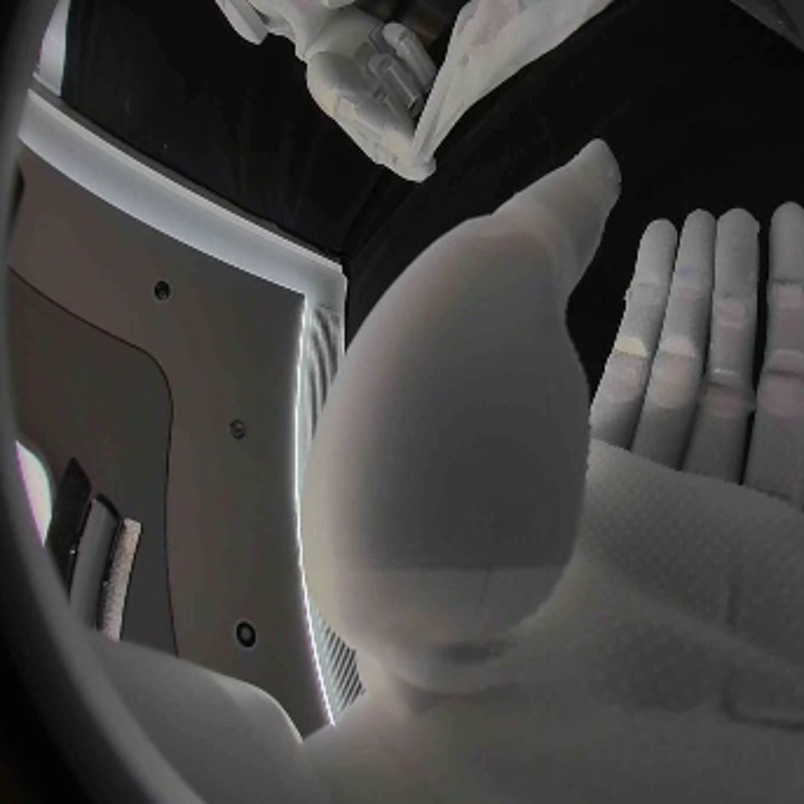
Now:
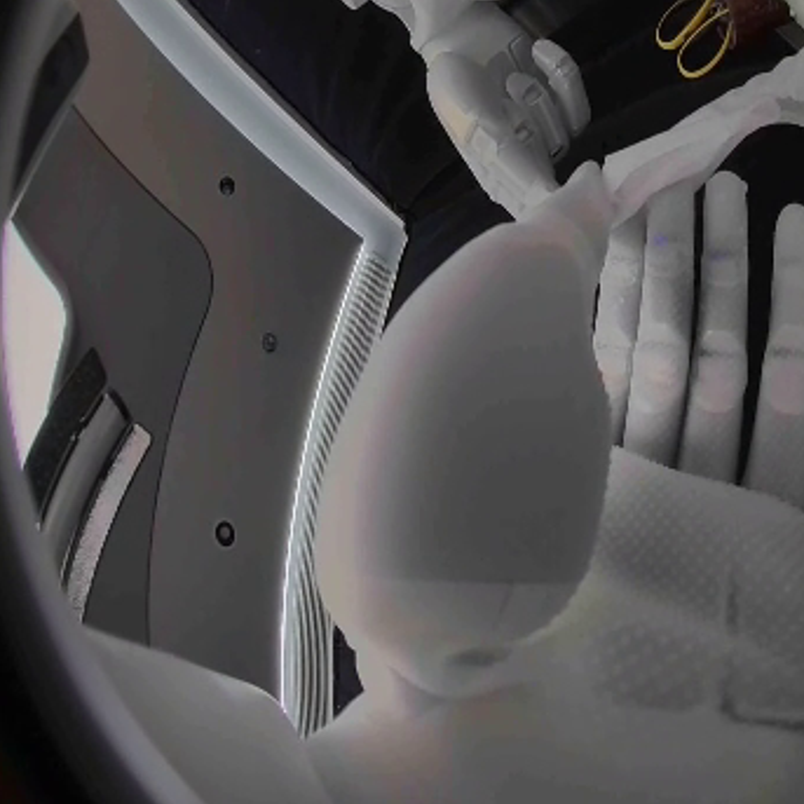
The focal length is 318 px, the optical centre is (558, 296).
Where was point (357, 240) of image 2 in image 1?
[298, 298]
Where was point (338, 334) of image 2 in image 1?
[301, 396]
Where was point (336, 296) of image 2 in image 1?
[290, 360]
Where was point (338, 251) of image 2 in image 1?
[283, 316]
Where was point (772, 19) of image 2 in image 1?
out of view
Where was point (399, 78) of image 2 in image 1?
[304, 131]
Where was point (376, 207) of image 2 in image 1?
[309, 259]
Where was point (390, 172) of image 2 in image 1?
[315, 221]
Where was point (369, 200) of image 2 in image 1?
[301, 256]
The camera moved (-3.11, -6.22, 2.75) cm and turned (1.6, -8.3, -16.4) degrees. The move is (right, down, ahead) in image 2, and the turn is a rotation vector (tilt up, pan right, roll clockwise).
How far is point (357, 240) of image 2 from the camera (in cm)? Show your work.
Match in image 1: (298, 298)
Lens distortion: too large to triangulate
Depth: about 144.3 cm
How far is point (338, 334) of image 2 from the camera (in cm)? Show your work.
Match in image 1: (301, 396)
Lens distortion: too large to triangulate
Depth: about 127.2 cm
